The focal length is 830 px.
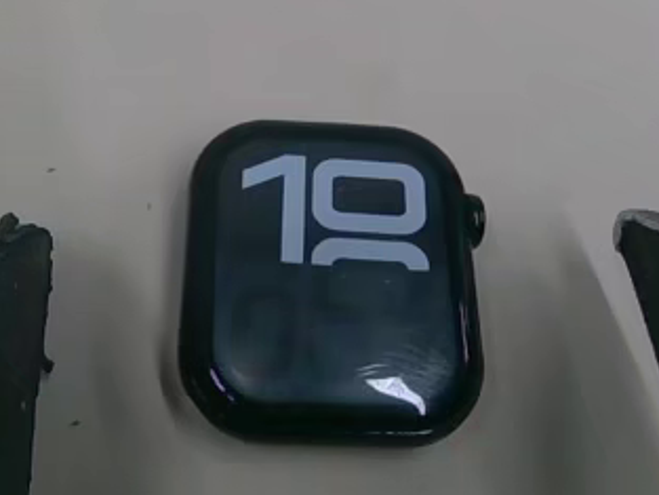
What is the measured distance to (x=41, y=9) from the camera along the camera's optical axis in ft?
0.38

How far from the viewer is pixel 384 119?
119 millimetres

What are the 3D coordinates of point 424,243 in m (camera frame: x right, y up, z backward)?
(0.011, 0.001, -0.103)

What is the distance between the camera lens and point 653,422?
0.11 meters

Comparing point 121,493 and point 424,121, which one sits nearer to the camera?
point 121,493

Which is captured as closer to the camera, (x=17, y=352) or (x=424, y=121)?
(x=17, y=352)

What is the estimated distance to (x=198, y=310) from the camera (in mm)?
97

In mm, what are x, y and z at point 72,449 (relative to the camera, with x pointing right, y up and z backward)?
(-29, -23, -95)

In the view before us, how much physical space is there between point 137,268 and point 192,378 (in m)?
0.02

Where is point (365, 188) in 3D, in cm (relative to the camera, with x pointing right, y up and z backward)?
(0.4, 0.7, -10.5)

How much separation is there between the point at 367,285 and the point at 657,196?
0.05 meters

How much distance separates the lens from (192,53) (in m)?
0.12

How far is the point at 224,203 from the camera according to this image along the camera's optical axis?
10.1 cm

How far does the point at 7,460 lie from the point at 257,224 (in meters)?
0.04

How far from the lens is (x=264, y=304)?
0.319ft

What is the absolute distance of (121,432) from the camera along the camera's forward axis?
96 millimetres

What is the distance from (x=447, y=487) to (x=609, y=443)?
21mm

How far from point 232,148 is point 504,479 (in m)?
0.05

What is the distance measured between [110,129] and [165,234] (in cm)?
1.7

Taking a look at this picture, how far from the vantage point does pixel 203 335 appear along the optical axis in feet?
0.32

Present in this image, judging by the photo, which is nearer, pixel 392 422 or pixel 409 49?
pixel 392 422
